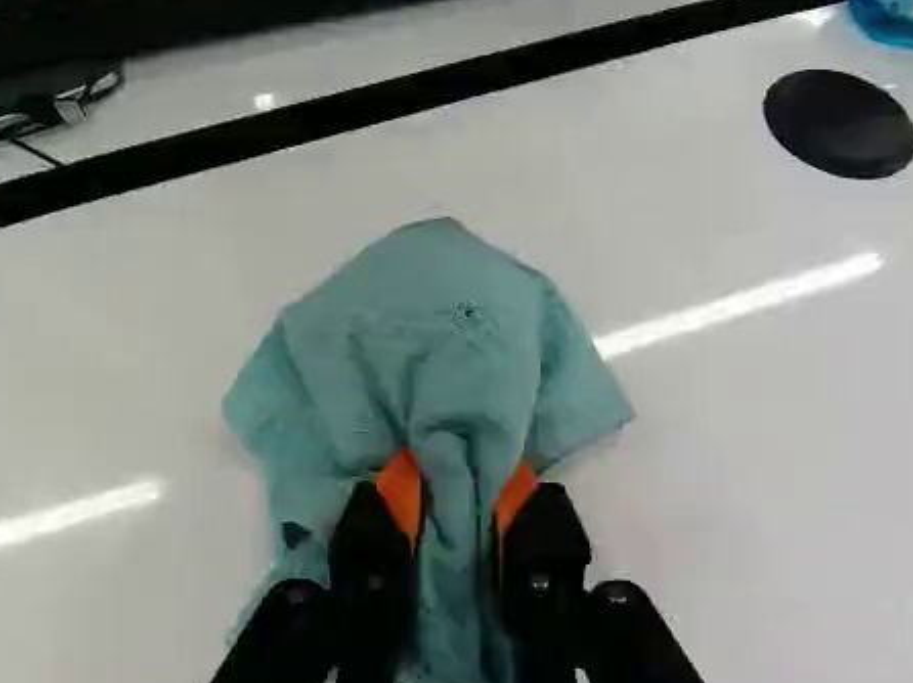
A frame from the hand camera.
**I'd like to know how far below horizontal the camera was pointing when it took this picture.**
63 degrees

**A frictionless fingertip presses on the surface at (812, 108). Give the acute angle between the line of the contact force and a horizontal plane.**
88 degrees

